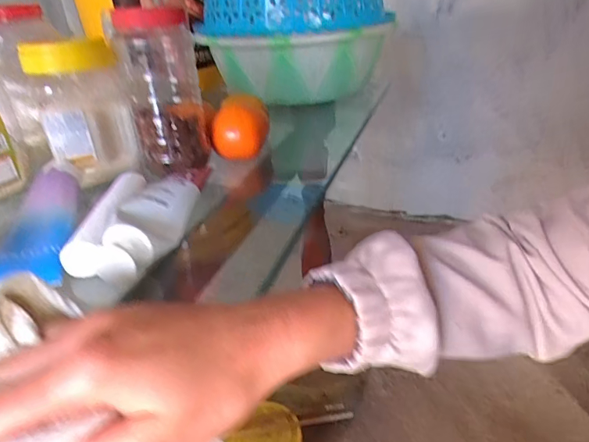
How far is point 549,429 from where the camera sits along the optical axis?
870mm

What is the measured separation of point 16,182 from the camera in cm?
47.0

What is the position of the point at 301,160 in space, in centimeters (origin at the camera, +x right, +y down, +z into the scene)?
(1.3, -12.2, 87.6)

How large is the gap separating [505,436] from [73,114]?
0.931m

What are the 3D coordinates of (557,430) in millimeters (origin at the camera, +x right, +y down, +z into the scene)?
(525, 419, 870)

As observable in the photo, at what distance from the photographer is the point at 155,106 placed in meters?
0.443

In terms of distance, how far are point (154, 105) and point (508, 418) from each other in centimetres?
89.0

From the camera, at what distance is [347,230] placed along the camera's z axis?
158.5 cm

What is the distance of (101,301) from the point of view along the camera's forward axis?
0.337m

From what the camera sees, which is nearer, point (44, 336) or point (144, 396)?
point (144, 396)

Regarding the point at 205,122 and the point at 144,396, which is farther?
the point at 205,122

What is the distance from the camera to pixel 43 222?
37.3 cm

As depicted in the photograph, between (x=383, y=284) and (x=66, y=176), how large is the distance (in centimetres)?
33.5

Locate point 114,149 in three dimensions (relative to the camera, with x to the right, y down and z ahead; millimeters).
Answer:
(-199, -79, 481)

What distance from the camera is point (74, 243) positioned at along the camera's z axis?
31.9cm

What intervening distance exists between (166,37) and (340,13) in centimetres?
26.1

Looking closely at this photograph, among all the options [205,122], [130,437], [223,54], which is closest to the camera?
[130,437]

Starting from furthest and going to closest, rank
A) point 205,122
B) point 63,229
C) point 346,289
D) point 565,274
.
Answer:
point 205,122, point 63,229, point 565,274, point 346,289

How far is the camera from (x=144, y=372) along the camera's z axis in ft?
0.617

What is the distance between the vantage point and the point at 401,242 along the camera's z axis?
27.6cm

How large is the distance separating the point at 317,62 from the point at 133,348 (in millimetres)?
591

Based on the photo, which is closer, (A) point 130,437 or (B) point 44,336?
(A) point 130,437

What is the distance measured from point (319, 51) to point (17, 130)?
427 millimetres
